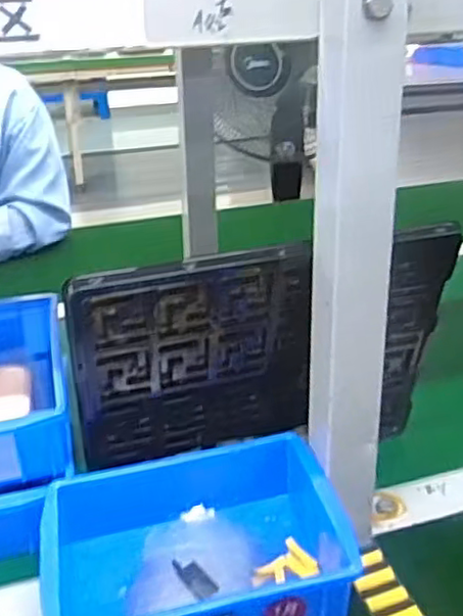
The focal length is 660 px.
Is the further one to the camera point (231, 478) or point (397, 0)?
point (231, 478)

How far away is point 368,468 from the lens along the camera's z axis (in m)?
0.508

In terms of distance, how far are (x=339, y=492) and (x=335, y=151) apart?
0.830ft

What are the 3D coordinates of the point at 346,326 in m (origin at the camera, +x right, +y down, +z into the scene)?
(0.077, 0.011, 0.446)

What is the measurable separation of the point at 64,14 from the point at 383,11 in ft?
0.588

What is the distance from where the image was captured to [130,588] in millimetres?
496

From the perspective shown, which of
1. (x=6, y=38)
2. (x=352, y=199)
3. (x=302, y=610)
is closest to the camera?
(x=6, y=38)

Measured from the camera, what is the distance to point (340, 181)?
0.402 metres

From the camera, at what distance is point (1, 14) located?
1.117 ft

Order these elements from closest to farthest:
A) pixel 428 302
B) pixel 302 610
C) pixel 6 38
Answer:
pixel 6 38, pixel 302 610, pixel 428 302

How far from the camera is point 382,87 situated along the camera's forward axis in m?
0.377

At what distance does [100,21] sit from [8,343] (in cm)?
38.7

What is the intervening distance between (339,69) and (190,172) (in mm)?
468

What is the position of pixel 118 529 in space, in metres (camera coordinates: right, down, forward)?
(-0.089, 0.170, 0.545)

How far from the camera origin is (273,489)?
0.561 meters

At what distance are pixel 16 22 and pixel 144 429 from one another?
1.073 ft

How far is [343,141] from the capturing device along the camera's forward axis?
1.274 ft

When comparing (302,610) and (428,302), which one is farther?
(428,302)

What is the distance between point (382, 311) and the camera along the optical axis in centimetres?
45.0

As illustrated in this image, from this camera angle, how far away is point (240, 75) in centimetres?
121.0

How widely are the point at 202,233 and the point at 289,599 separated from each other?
0.502 meters

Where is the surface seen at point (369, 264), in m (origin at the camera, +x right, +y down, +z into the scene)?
(0.090, -0.030, 0.433)
